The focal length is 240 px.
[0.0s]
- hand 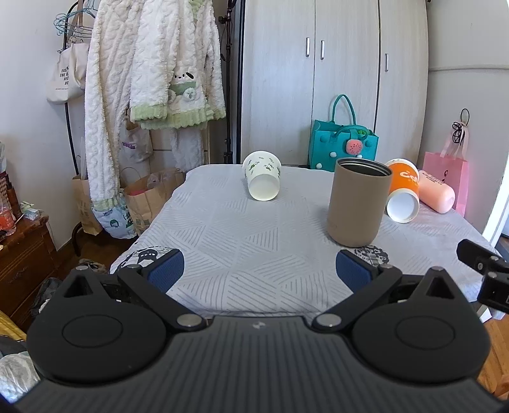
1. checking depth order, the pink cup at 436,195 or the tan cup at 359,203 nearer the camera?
the tan cup
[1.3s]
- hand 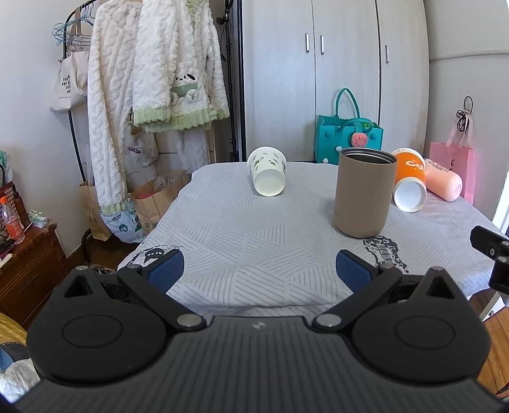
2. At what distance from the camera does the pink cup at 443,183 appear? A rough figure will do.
0.37 meters
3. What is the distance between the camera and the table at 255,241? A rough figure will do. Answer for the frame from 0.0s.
0.30 meters
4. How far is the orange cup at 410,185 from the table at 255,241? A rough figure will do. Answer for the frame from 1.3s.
0.27 meters
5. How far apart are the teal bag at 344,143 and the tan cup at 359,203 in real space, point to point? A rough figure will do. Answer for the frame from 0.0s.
0.75 meters
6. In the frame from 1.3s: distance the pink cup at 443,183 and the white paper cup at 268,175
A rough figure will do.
0.36 meters
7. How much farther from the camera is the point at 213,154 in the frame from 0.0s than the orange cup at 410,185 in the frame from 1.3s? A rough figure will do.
1.05 meters
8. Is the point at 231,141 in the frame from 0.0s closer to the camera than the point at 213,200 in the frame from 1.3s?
no
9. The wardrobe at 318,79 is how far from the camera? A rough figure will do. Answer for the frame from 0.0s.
1.02 meters
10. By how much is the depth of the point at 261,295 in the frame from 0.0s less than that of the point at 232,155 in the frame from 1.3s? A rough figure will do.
1.22 meters
